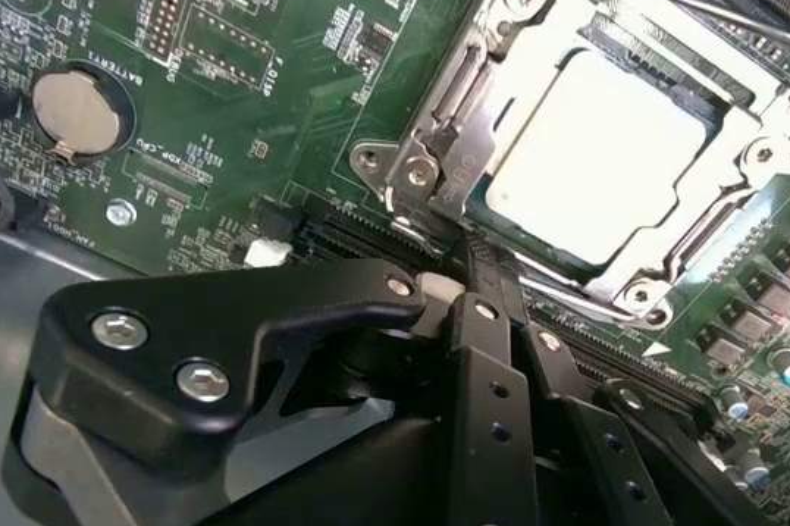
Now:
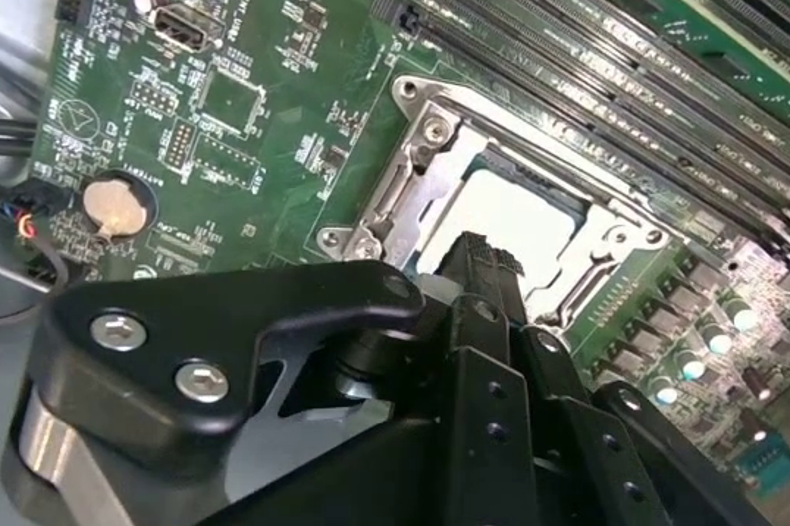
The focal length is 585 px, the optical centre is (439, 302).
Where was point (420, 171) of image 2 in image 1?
[498, 56]
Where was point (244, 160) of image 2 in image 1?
[253, 46]
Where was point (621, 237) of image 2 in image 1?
[765, 154]
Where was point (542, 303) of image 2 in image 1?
[647, 249]
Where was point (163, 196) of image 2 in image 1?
[143, 99]
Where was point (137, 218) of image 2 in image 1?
[107, 130]
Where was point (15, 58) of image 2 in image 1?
out of view
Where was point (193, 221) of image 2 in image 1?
[183, 135]
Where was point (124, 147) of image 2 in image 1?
[87, 27]
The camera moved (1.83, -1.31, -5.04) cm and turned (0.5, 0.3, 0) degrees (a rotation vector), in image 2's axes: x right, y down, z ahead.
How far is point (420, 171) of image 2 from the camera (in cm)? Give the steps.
Same point in image 1: (498, 56)
Lens distortion: small
Corrected for the turn = (498, 56) rotated by (-0.5, -0.3, 0) degrees = (495, 62)
Shift in y = 62 - 171 = -109 px
Pixels from centre = 62 - 302 = -240 px
Depth = (focal length · move down - pixels from centre · move ahead) / shift = (585 · (-1.31) - (-240) · (-5.04)) / (-109) = (-766.35 - 1209.6) / (-109) = -1975.95 / (-109) = 18.1 cm
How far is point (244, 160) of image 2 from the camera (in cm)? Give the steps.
Same point in image 1: (253, 46)
Lens distortion: small
Corrected for the turn = (253, 46) rotated by (-0.5, -0.3, 0) degrees = (250, 52)
Shift in y = 52 - 160 = -108 px
Pixels from centre = 52 - 302 = -250 px
Depth = (focal length · move down - pixels from centre · move ahead) / shift = (585 · (-1.31) - (-250) · (-5.04)) / (-108) = (-766.35 - 1260) / (-108) = -2026.35 / (-108) = 18.8 cm
